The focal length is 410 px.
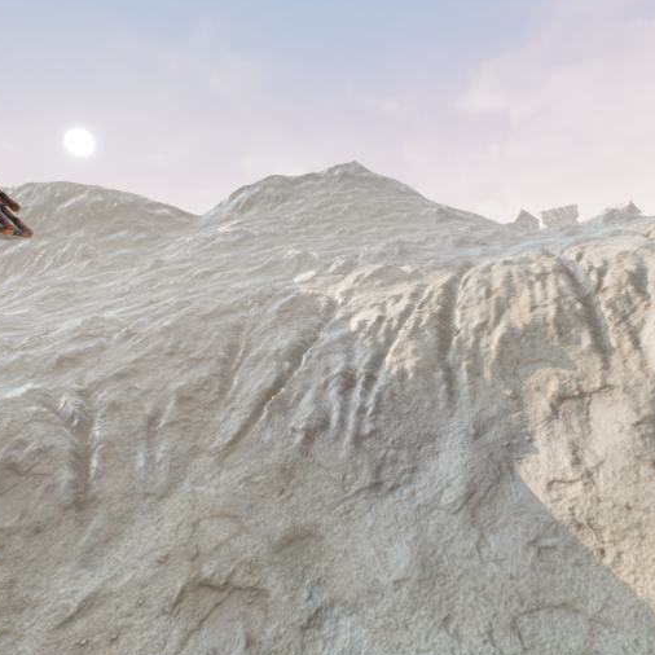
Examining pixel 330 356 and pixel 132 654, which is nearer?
pixel 132 654

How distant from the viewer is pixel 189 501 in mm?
20474

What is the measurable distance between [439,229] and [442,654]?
6557 centimetres

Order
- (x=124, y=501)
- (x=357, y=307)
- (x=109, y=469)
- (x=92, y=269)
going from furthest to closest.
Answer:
(x=92, y=269)
(x=357, y=307)
(x=109, y=469)
(x=124, y=501)

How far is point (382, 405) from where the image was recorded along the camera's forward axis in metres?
24.1

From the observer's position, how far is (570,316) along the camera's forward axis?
26385mm

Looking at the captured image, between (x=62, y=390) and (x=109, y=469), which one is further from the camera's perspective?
(x=62, y=390)

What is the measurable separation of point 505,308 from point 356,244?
134 ft

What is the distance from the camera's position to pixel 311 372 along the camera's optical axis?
28571mm

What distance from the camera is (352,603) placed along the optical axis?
1520 cm

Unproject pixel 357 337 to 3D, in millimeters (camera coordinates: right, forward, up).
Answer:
(2374, 32303, -665)

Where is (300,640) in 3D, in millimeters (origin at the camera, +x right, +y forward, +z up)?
(-840, 14102, -9950)

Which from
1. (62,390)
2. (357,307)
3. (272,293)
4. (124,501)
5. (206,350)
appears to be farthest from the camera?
(272,293)

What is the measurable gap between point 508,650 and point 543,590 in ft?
7.58

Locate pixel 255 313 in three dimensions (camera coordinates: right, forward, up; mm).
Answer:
(-7066, 40941, 1452)

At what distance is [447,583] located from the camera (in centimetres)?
1494

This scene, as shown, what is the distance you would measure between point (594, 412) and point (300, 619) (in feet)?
51.5

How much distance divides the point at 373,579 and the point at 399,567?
1034mm

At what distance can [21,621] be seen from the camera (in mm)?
16105

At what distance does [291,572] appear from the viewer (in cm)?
1662

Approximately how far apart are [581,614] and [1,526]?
23.2 metres

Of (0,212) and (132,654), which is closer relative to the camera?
(0,212)

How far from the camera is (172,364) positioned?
1303 inches
